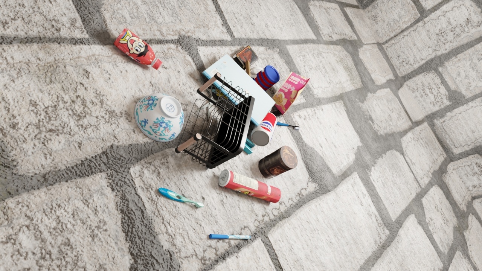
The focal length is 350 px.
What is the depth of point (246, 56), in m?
1.356
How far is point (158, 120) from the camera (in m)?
0.911
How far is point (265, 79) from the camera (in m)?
1.300
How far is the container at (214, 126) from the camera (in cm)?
98.8
